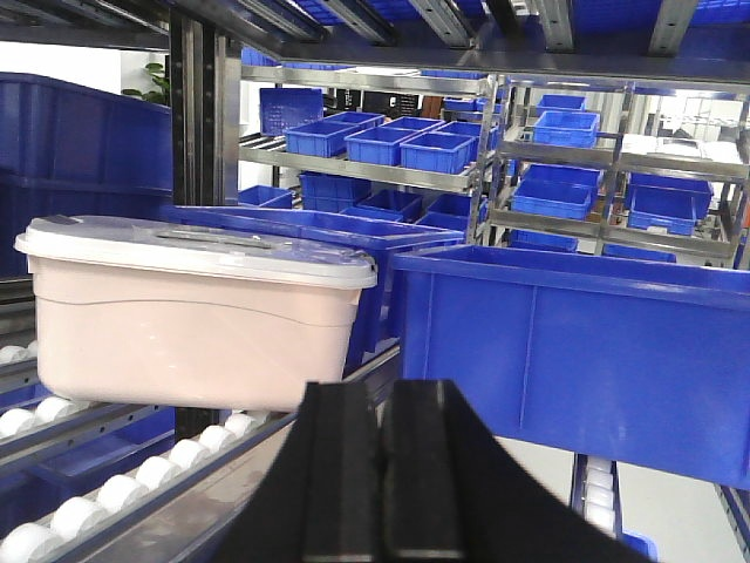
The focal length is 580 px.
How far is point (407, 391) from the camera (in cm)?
11.1
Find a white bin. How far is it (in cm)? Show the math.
Pixel: (192, 318)
Opposite edges: (35, 304), (352, 325)
Apparent span = √((352 - 35)² + (325 - 304)²) = 318 px
Physical span ≈ 27.8 cm
Depth = focal length · physical span / apparent span = 580 · 27.8 / 318 = 50.7 cm
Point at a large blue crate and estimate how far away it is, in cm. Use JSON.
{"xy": [574, 351], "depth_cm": 55.0}
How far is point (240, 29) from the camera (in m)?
0.915
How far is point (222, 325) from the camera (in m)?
0.525
